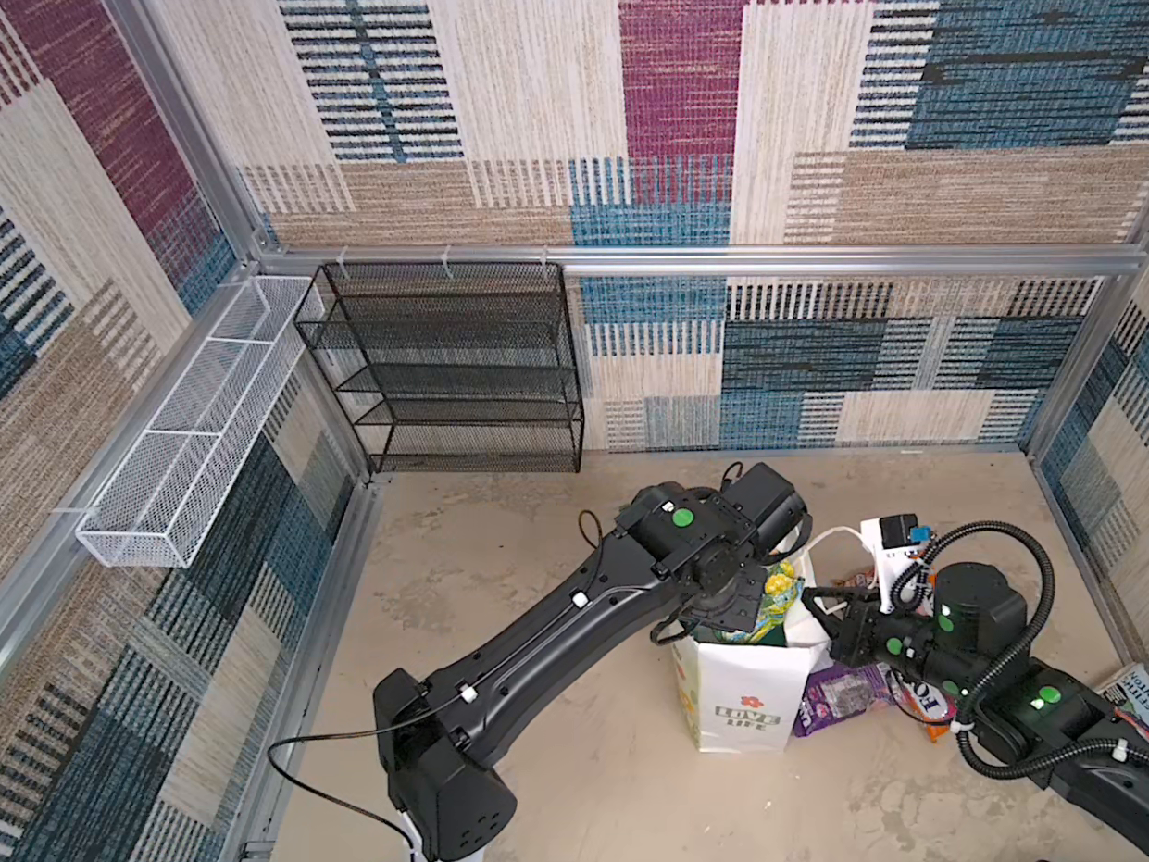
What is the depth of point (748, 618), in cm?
67.3
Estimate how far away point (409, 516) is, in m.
1.159
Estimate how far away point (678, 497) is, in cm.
52.7
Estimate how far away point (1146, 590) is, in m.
1.008
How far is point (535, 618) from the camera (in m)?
0.486
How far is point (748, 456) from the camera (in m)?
1.278
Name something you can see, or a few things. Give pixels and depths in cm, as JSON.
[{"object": "black wire shelf rack", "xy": [455, 366], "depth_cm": 113.5}]
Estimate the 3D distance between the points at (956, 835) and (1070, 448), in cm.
70.1
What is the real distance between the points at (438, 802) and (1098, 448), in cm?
110.7
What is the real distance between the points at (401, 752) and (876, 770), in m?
0.611
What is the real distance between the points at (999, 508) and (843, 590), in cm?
60.6
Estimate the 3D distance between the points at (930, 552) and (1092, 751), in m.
0.208
